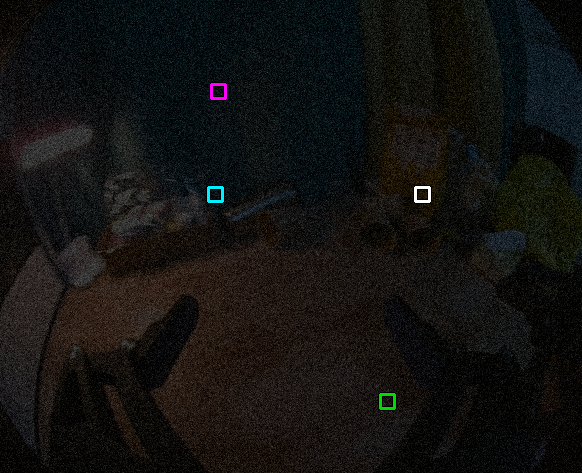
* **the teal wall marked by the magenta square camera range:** 14.2 inches
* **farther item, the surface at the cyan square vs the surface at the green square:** the surface at the cyan square
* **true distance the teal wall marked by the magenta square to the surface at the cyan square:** 9.2 inches
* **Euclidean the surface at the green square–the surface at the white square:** 16.3 inches
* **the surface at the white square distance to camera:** 16.8 inches
